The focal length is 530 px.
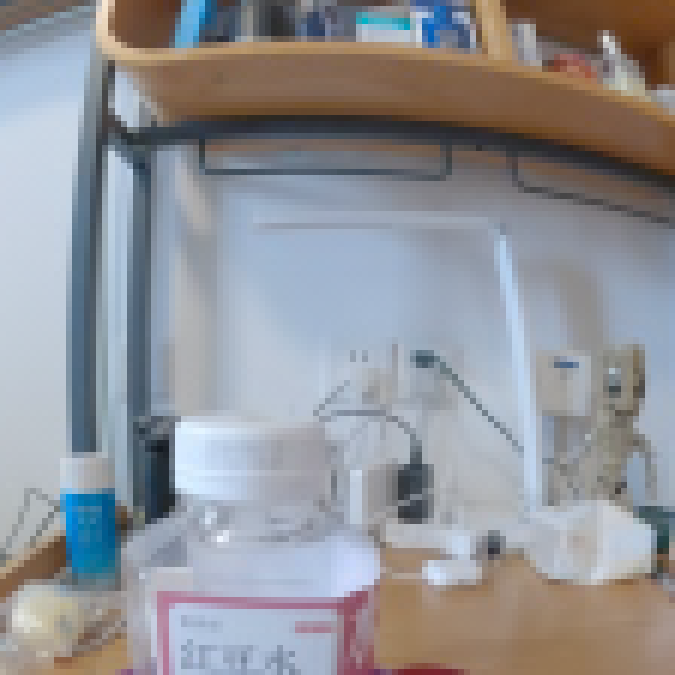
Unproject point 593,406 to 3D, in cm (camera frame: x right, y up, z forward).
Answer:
(35.0, -7.3, 65.2)

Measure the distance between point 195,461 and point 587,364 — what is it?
0.66 m

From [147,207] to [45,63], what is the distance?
41.5 centimetres

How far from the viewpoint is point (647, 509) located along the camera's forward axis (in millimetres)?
615

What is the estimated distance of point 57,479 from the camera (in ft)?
2.19

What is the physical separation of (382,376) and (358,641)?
0.58m

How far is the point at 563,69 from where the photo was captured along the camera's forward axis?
1.933 feet

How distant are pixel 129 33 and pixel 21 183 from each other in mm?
351

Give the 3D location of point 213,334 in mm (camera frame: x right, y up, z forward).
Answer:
(-160, 7, 682)

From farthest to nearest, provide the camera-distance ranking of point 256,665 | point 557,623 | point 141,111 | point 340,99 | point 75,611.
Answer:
1. point 141,111
2. point 340,99
3. point 557,623
4. point 75,611
5. point 256,665

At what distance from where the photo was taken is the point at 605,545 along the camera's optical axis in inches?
18.51

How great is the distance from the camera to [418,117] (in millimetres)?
592

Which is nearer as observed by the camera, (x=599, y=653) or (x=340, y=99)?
(x=599, y=653)

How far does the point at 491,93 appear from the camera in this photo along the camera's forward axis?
0.51 meters

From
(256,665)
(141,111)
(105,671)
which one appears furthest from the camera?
(141,111)

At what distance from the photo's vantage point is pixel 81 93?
2.363ft

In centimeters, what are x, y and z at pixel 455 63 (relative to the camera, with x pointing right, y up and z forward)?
(12.4, 27.6, 45.7)

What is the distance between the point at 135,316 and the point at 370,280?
0.30 meters

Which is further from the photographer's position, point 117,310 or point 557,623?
point 117,310

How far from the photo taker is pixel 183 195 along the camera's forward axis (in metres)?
0.70

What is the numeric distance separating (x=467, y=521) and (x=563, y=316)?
322 millimetres

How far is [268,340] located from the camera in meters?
0.68

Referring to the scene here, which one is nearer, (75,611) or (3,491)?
(75,611)
